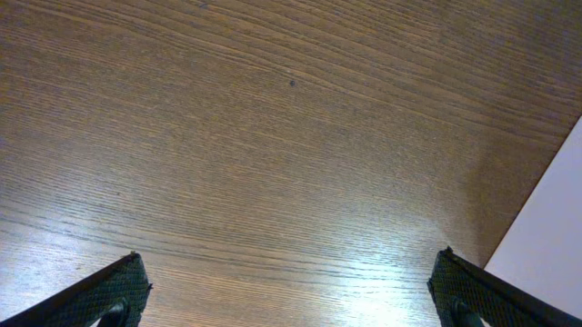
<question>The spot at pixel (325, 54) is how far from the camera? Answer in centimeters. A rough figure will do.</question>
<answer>20cm</answer>
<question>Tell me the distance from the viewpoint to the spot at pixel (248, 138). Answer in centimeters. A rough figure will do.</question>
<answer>22cm</answer>
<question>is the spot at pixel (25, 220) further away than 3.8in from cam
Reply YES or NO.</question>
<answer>YES</answer>
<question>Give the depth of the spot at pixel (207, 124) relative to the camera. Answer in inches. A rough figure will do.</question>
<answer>8in</answer>
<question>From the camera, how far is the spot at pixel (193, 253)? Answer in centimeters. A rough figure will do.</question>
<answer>24cm</answer>
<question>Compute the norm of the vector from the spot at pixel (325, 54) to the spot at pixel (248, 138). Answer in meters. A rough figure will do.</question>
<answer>0.08m</answer>
